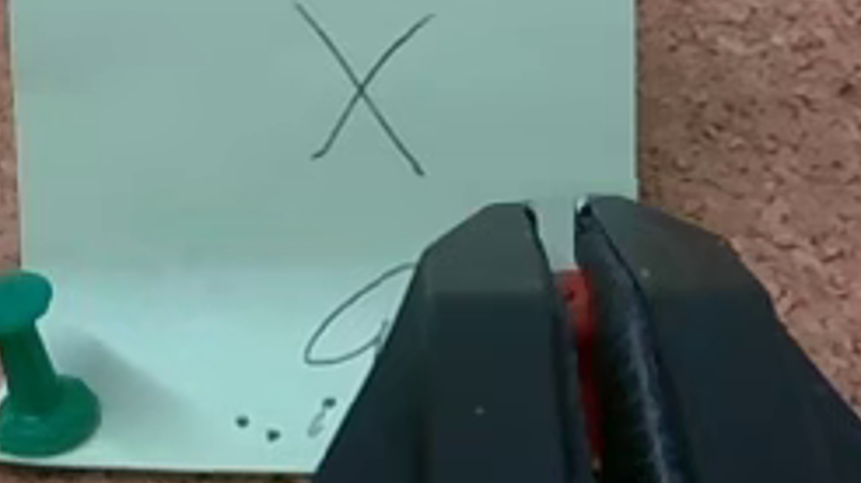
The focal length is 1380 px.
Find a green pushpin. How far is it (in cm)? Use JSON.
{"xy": [43, 418], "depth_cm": 10.4}
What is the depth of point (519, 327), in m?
0.08
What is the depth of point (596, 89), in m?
0.11
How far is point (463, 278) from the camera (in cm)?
8.8
